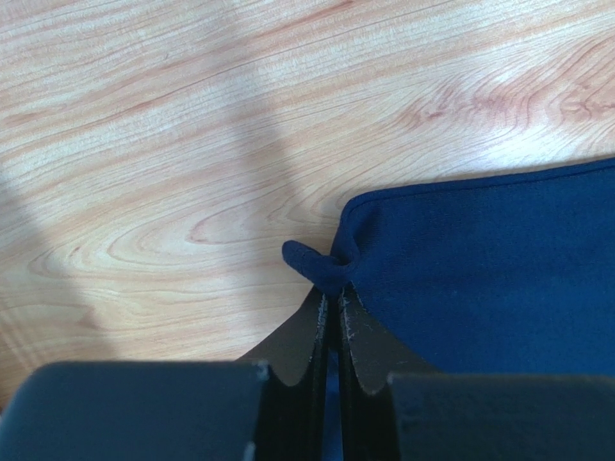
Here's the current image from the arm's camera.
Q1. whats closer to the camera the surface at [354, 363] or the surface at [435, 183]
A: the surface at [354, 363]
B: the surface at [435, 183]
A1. A

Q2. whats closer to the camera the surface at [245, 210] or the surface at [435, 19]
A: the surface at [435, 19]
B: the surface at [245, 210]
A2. A

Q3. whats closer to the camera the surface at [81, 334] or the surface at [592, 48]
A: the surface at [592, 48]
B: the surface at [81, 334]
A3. A

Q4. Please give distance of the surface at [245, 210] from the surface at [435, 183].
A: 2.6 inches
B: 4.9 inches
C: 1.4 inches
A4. A

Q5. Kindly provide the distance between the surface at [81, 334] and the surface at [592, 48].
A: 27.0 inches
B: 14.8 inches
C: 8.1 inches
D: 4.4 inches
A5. C

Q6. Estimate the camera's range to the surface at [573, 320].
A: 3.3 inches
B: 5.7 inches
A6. B

